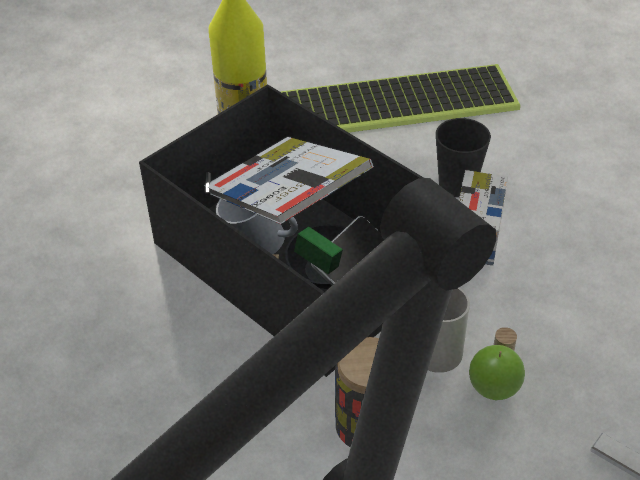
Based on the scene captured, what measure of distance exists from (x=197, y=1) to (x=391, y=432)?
53.84 inches

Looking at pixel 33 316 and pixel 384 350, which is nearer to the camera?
pixel 384 350

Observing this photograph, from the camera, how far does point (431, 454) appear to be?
129.6cm

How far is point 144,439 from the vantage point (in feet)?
4.328

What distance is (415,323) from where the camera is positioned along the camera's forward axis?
848 mm

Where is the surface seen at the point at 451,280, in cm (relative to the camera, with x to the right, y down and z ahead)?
(10.6, 3.3, 80.6)

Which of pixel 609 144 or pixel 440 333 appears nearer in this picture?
pixel 440 333

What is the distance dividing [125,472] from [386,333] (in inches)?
9.91

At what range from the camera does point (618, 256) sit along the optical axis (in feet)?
5.059

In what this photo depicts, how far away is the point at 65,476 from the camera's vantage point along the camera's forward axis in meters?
1.281

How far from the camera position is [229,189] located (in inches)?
56.81

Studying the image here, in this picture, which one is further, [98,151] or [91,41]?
[91,41]

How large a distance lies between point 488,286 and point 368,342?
0.323 meters

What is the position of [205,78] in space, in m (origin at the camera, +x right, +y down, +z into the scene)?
(-0.217, -0.306, 1.885)

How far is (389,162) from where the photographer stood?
1455 mm

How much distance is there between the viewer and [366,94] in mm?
1815

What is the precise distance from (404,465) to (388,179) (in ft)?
1.403

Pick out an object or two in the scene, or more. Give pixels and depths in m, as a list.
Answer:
- book [288,178]: 1.399 m
- cup [459,161]: 1.573 m
